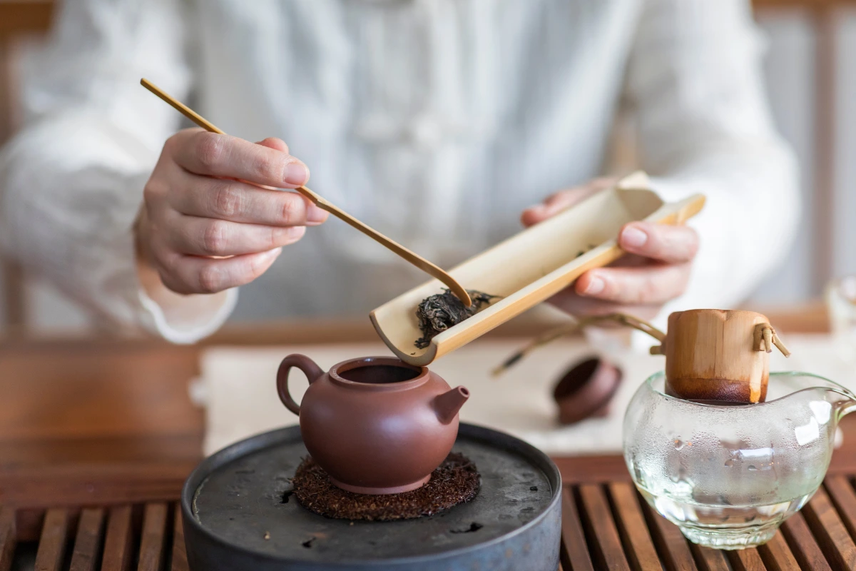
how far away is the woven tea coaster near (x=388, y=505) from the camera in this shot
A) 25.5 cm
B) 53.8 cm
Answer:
B)
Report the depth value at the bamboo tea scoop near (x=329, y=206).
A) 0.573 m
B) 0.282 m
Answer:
A)
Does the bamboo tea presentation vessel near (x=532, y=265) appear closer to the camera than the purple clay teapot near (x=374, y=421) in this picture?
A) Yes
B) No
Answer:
B)
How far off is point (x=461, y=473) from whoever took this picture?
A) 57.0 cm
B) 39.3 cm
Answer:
A)
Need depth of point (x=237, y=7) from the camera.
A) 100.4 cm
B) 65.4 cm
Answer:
A)
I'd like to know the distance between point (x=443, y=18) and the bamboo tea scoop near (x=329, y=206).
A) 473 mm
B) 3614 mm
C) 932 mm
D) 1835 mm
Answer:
A)
